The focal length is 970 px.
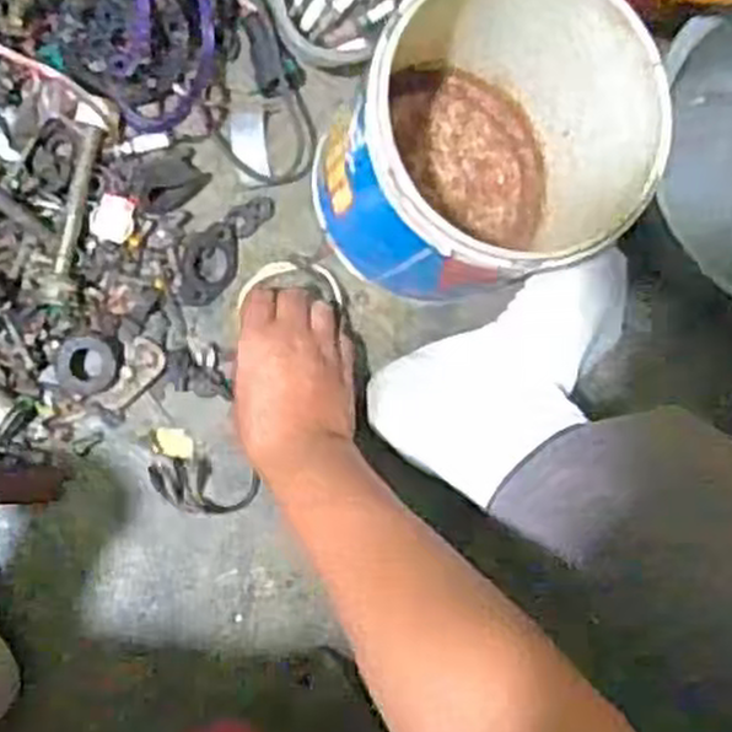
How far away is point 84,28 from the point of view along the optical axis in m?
0.666

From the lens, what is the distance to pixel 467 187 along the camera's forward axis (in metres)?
0.764

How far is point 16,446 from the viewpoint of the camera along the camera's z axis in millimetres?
668

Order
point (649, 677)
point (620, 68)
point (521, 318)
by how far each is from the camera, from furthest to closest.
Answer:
point (521, 318) → point (620, 68) → point (649, 677)

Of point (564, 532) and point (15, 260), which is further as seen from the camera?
point (15, 260)

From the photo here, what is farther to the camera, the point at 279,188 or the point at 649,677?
the point at 279,188

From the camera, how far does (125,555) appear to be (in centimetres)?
69.1

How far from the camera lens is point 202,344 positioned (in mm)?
709

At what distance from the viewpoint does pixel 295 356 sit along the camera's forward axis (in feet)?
2.083

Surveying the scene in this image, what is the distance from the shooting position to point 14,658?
63.1 centimetres

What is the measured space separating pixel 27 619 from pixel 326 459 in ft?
0.844

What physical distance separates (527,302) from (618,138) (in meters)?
0.127

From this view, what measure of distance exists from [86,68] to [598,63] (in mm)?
347

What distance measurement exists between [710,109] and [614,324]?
0.630 feet

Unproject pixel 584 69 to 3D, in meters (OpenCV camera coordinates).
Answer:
(0.140, -0.194, 0.667)

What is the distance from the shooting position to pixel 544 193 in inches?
30.07

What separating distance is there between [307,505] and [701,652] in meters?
0.234

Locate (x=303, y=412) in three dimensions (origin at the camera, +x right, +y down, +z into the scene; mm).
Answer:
(-41, 30, 612)

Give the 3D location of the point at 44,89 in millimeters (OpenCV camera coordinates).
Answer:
(-231, -198, 682)

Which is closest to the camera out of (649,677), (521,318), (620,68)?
(649,677)

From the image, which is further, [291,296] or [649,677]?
[291,296]

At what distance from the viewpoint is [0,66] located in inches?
26.31

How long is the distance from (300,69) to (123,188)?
6.21 inches
